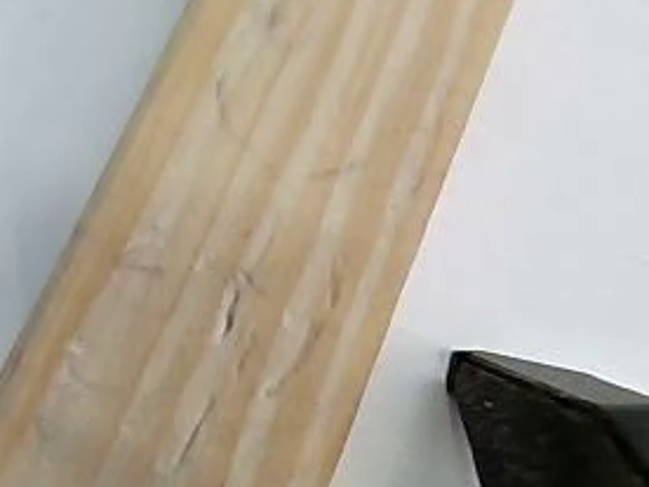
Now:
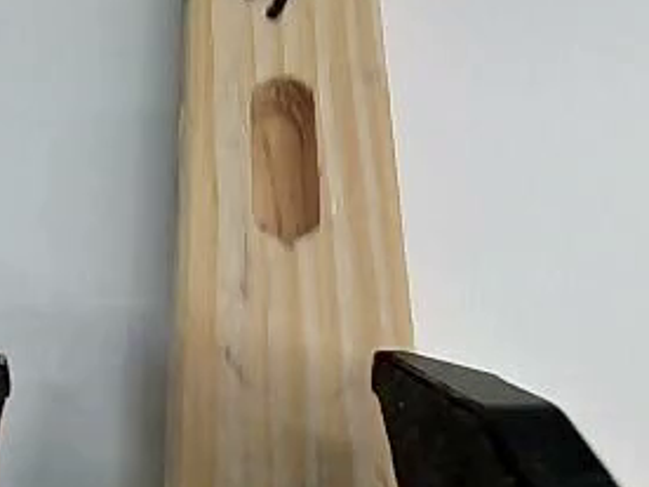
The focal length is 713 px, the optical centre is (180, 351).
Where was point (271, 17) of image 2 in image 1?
out of view
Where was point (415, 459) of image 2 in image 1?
on the gripper
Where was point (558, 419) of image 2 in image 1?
on the gripper
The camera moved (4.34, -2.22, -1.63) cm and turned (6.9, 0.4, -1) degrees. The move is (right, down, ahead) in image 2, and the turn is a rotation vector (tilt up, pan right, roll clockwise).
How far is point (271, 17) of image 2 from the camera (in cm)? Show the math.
In image 1: out of view, so can't triangulate
Depth by eye ≈ 12.9 cm
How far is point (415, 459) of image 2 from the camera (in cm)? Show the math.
In image 1: it moves with the camera, so can't triangulate
Depth by eye ≈ 8.6 cm
